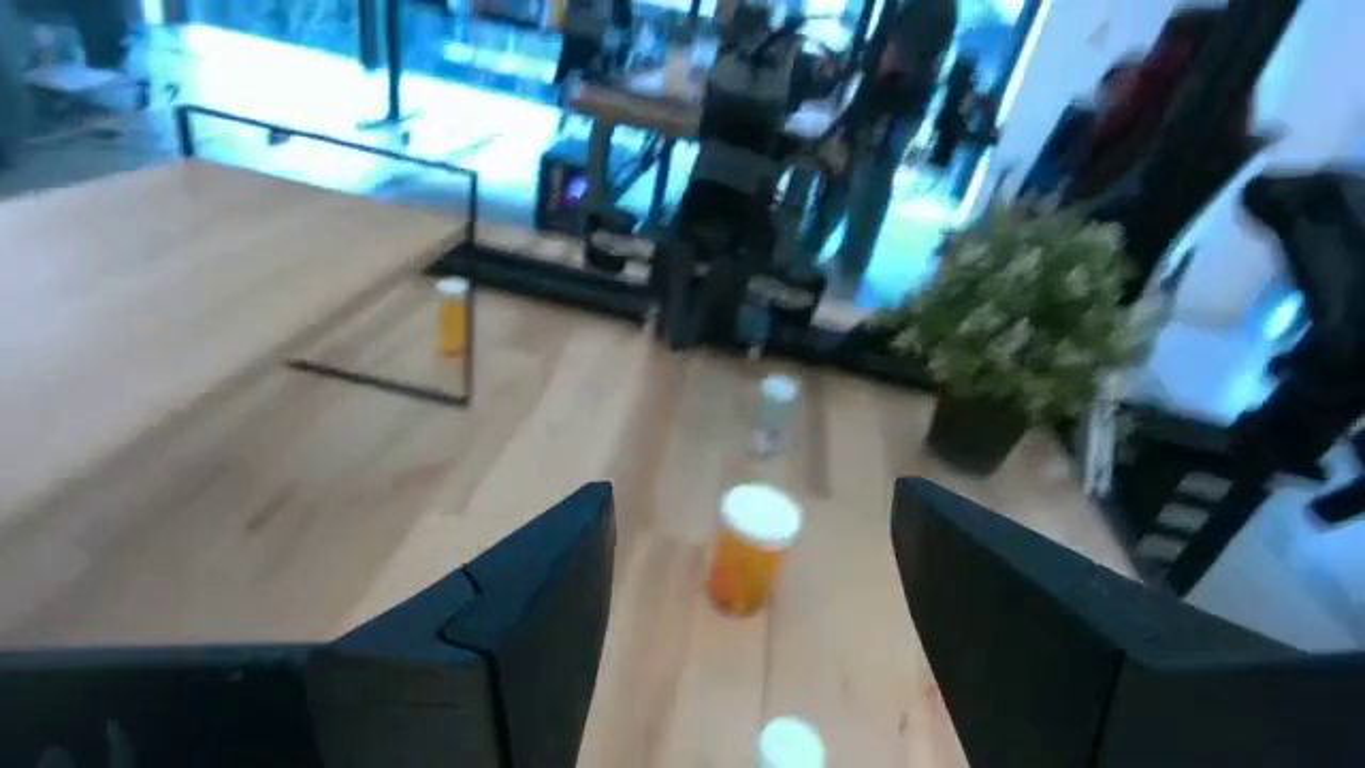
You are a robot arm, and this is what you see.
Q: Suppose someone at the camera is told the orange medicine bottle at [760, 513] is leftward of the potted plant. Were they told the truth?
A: yes
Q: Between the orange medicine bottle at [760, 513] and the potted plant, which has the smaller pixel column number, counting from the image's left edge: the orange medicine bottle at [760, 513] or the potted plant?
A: the orange medicine bottle
